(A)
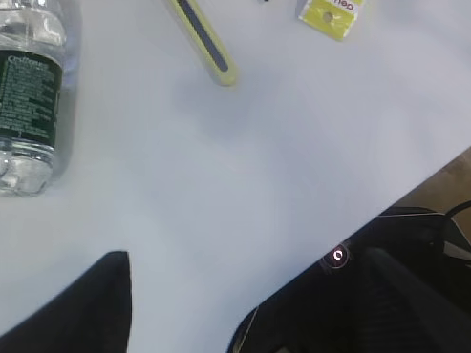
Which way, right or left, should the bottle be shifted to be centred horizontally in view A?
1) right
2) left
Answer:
1
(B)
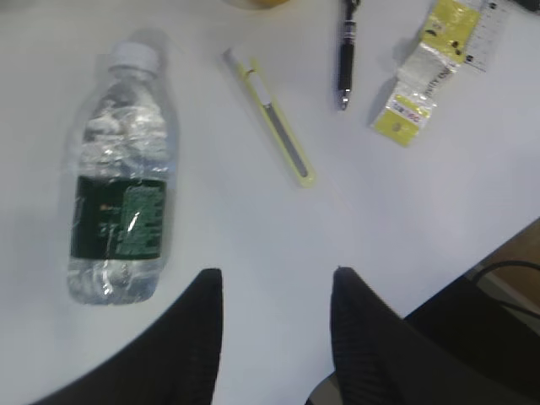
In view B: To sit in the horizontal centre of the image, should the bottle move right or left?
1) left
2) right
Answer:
2
